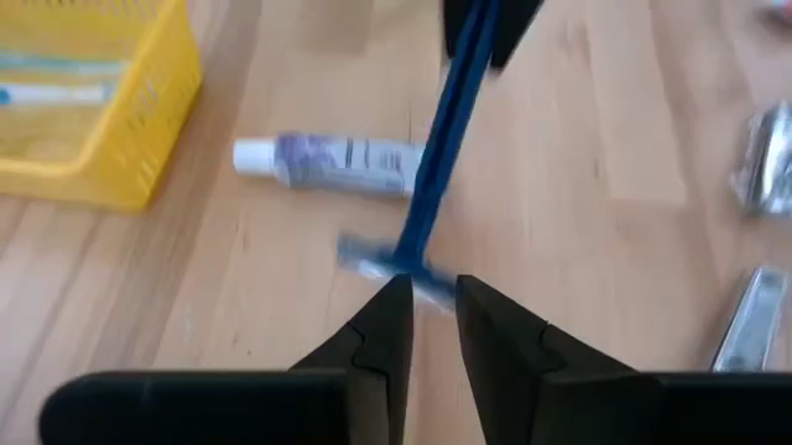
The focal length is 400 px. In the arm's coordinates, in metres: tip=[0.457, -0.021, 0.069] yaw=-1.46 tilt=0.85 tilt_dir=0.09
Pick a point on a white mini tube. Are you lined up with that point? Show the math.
White mini tube: pixel (329, 161)
Going straight down, the gripper lands at: (420, 349)
Error right in the picture ≈ -0.041 m
Error up in the picture ≈ 0.081 m
Picture right, in the arm's axes = (cos(yaw), sin(yaw)) = (cos(-1.46), sin(-1.46)) = (0.111, -0.994)
Picture up, in the arm's axes = (-sin(yaw), cos(yaw)) = (0.994, 0.111)
Move = error right × picture right + error up × picture up = -0.041 × (0.111, -0.994) + 0.081 × (0.994, 0.111) = (0.076, 0.050) m
New position = tip + move = (0.457, -0.021) + (0.076, 0.050) = (0.533, 0.029) m
Length of the move = √(0.076² + 0.050²) = 0.091 m
Lined up (within 0.02 m)? 0.091 ≥ 0.02, so no
